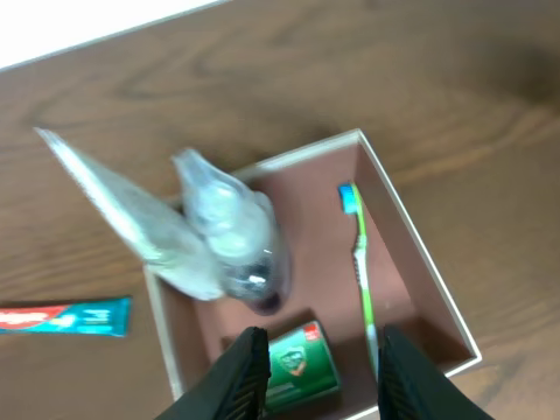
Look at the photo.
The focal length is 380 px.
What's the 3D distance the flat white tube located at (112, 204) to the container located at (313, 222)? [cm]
21.8 cm
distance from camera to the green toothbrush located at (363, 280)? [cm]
34.2 cm
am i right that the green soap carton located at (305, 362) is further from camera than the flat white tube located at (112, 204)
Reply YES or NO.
YES
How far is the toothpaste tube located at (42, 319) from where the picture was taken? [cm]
35.4 cm
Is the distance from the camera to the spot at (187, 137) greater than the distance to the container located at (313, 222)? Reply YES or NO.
YES
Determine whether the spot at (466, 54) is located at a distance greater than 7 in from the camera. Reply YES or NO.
YES
